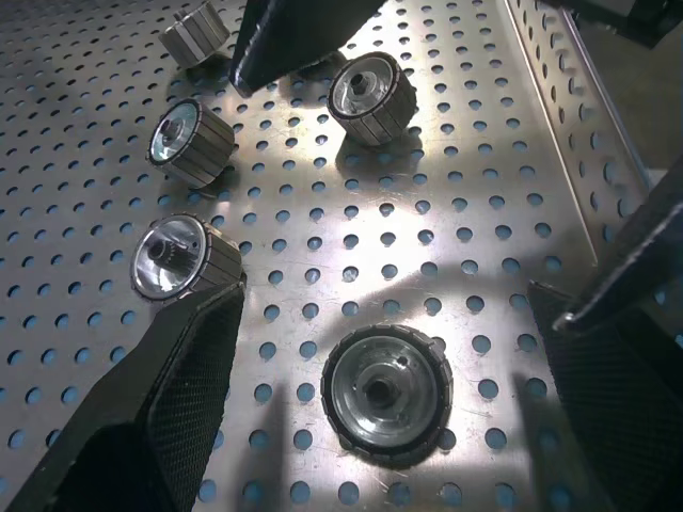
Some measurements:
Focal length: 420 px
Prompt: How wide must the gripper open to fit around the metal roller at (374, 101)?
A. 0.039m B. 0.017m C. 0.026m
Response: A.

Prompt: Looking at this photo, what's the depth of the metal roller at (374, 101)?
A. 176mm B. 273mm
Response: A.

